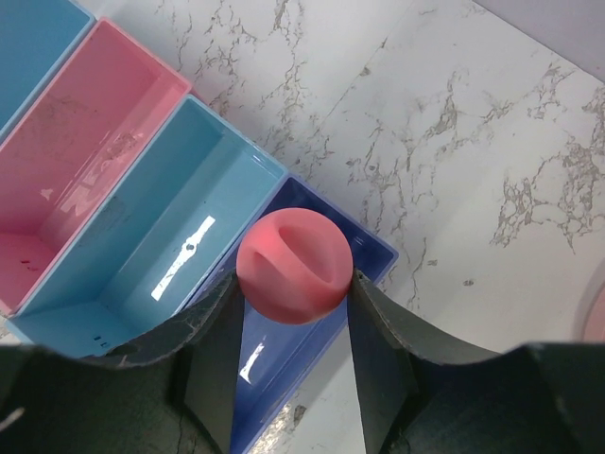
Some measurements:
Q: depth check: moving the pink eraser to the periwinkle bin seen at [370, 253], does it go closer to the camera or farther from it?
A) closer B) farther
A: B
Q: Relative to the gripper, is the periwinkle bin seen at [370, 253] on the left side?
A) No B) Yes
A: A
